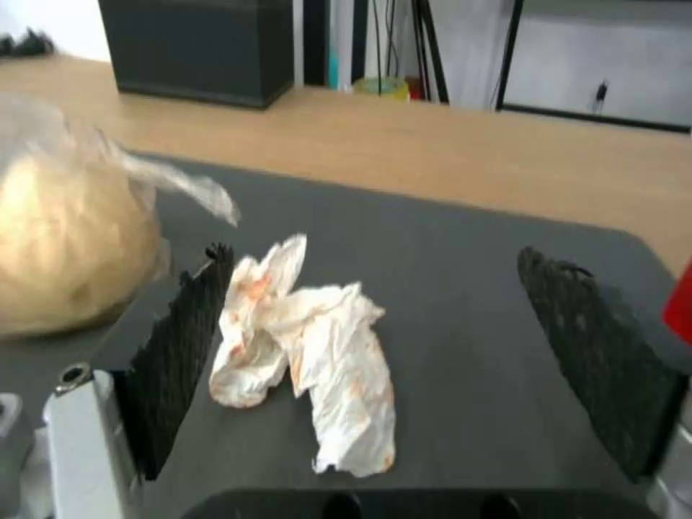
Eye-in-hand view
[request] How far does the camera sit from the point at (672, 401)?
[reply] About 7.2 cm from the camera.
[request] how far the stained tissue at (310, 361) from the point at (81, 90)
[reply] They're about 49.5 cm apart.
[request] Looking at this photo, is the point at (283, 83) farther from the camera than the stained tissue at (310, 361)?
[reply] yes
